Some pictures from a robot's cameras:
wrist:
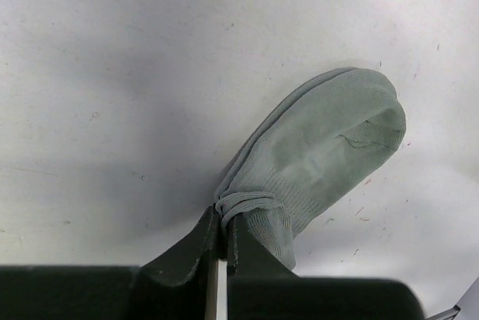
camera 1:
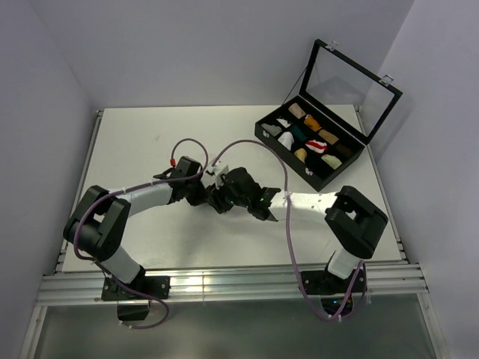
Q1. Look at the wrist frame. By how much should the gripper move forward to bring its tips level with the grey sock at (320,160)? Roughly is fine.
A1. ~4 centimetres

